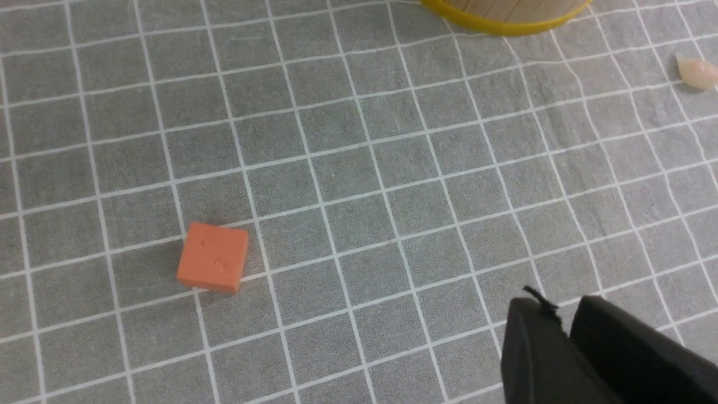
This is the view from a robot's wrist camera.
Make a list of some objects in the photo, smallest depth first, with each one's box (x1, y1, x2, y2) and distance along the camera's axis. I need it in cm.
1. orange block: [177, 222, 248, 293], 31.4 cm
2. beige shell: [676, 55, 718, 89], 49.3 cm

